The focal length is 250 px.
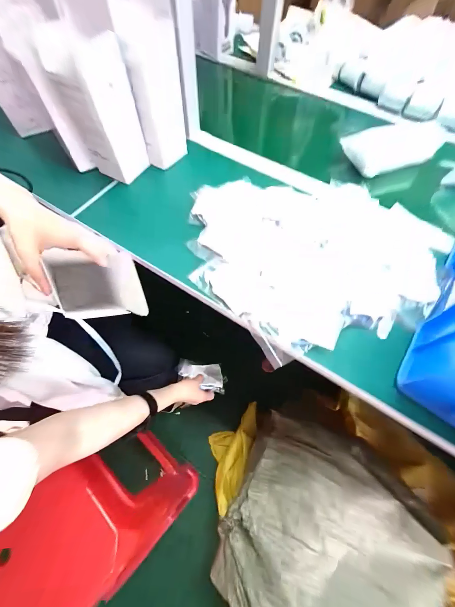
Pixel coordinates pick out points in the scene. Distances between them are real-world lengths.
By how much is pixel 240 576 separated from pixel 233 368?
77.6cm

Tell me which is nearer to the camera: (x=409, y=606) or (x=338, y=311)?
(x=338, y=311)

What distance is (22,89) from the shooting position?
0.454 metres

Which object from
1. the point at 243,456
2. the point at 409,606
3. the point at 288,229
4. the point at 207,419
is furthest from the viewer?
the point at 207,419

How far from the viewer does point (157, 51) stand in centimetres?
34.2

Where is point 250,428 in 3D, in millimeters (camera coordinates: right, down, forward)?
(79, 427, 841)

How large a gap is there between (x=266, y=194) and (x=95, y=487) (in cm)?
63.1

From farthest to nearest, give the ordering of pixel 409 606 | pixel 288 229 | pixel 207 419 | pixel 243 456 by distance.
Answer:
pixel 207 419, pixel 243 456, pixel 409 606, pixel 288 229

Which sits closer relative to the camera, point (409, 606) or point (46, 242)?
point (46, 242)

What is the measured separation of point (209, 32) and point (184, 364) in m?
1.101

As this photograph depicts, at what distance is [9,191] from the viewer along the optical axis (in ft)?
0.929

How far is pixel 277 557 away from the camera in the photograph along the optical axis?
523mm

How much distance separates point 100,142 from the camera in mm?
418

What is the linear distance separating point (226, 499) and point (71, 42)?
111.7 centimetres

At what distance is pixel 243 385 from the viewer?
122.8 centimetres

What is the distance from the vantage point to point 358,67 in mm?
608

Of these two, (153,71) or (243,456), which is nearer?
(153,71)

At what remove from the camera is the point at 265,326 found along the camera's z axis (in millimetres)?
351

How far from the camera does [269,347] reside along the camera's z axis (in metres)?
0.350

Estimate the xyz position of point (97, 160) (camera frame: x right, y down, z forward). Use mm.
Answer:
(-241, -264, 456)

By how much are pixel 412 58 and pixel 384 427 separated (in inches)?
42.66

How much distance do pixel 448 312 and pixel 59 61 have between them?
0.615 metres

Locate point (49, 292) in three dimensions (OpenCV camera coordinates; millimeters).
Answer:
(-205, -13, 283)
